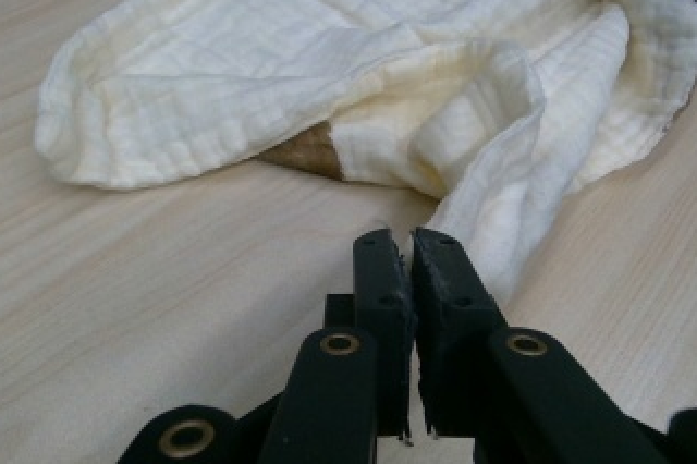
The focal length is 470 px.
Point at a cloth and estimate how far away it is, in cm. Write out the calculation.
Location: (478, 90)
Edge pixels: (35, 139), (656, 139)
Apparent size = 656 - 35 = 621 px
Physical size ~ 22.5 cm
Distance from the camera = focal length * physical size / apparent size = 470 * 22.5 / 621 = 17.0 cm
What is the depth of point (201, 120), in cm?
17.0
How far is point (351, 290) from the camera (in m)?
0.15
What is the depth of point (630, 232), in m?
0.17
